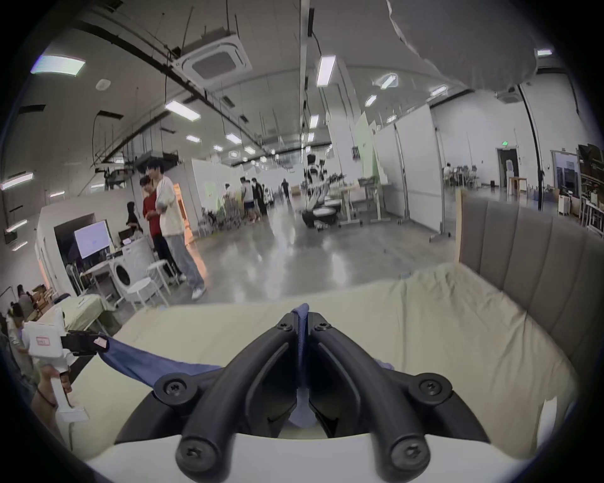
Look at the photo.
I'm wondering how far pixel x=327, y=233 is from pixel x=204, y=255. (Unit: meters) No need to be exact. -> 2.8 meters
Tell me how far into the scene pixel x=204, y=255 sits, measured from the camera. (Unit: meters) No need to be exact. -> 3.7 meters
How far is it from pixel x=355, y=263 over to pixel x=237, y=224, in meters? No need to be exact. -> 5.1 meters
From where this photo was taken, how far away is pixel x=386, y=254, in meters? No need to be exact. -> 2.0 meters
What distance separates pixel x=215, y=230 from the camera, in meters? No need to be exact. -> 6.1 meters
